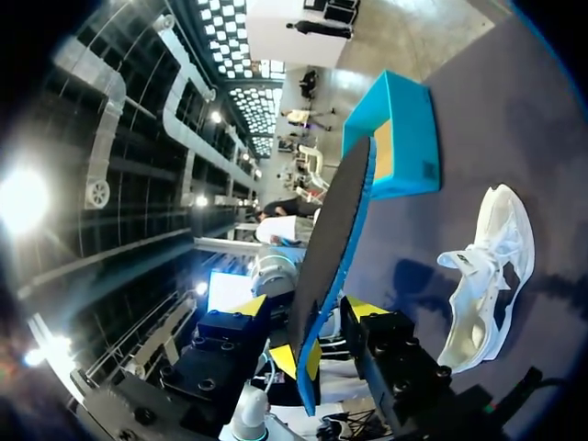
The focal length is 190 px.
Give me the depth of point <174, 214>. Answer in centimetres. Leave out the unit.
514.0
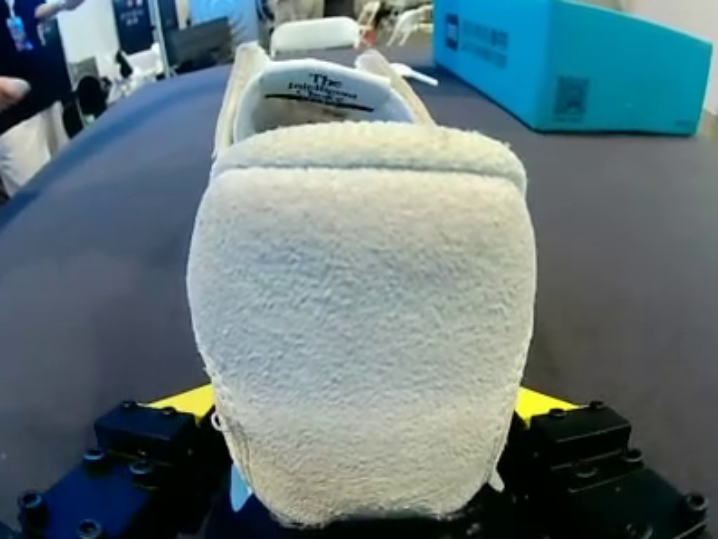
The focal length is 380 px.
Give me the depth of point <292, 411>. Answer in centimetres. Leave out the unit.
6.4
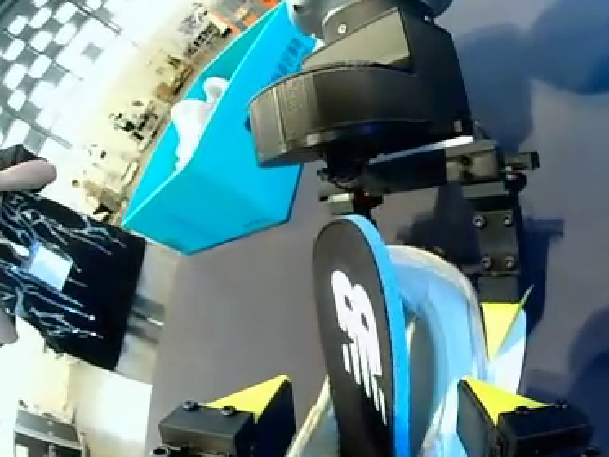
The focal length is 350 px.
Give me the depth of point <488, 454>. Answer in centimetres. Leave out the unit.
6.7
